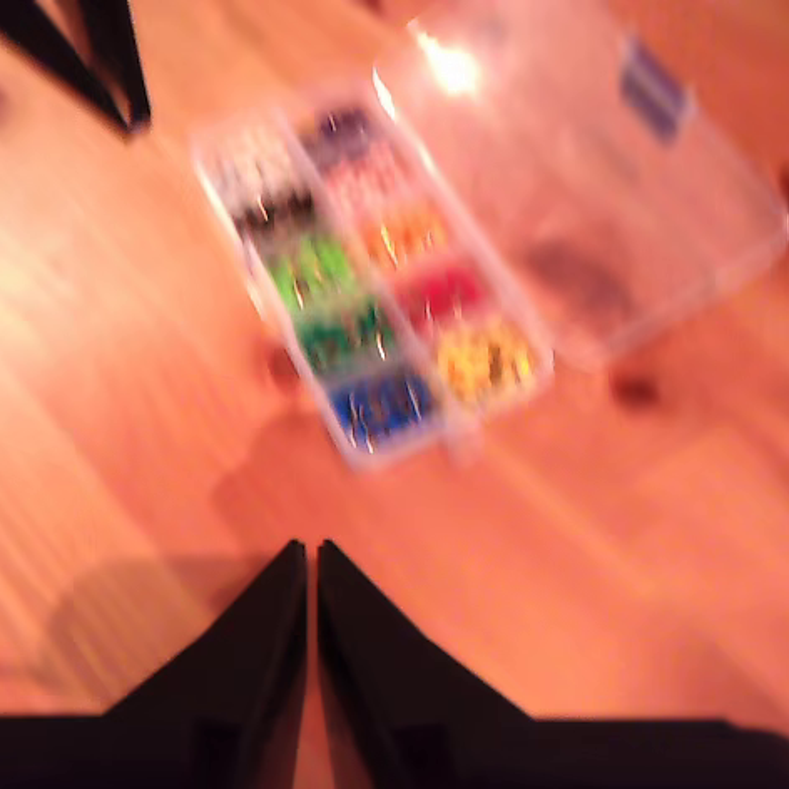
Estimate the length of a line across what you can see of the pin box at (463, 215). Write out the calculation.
Physical span: about 13.4 cm
Opposite edges: (272, 325), (684, 90)
Span in the image = sqrt((684 - 272)^2 + (325 - 90)^2) = 474 px
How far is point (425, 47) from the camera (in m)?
0.283
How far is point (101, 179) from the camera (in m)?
0.267
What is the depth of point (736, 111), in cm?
26.1
